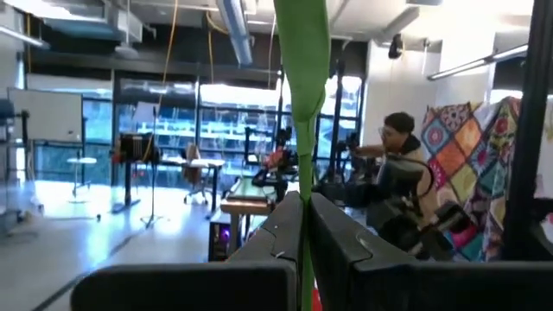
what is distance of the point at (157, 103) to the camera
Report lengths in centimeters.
468.6 cm from the camera.
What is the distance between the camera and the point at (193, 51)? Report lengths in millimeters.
Estimated at 4678 mm.
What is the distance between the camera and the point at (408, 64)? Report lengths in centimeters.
464.7 cm, roughly.
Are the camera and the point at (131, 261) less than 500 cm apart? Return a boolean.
True
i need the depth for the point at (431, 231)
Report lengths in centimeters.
42.2 cm.
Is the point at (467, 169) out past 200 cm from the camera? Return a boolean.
True
